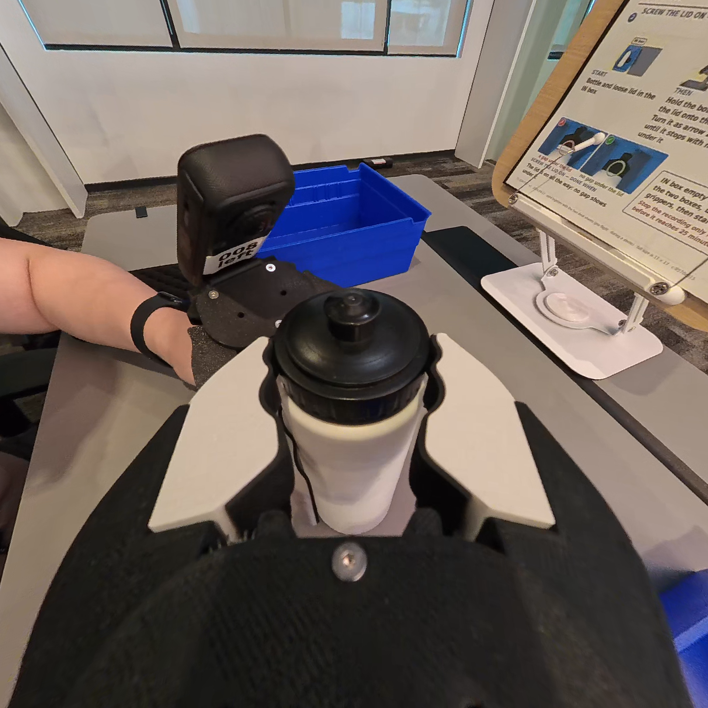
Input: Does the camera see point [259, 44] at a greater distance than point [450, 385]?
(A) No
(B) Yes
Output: (B)
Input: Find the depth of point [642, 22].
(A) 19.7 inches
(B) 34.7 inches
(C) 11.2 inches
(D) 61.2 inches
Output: (C)
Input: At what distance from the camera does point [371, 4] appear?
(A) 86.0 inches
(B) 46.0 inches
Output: (A)
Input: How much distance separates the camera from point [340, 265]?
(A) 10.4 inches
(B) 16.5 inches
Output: (B)
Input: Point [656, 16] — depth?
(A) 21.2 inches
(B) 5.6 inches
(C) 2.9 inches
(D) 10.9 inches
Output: (D)
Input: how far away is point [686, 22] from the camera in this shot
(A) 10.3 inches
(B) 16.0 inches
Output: (A)
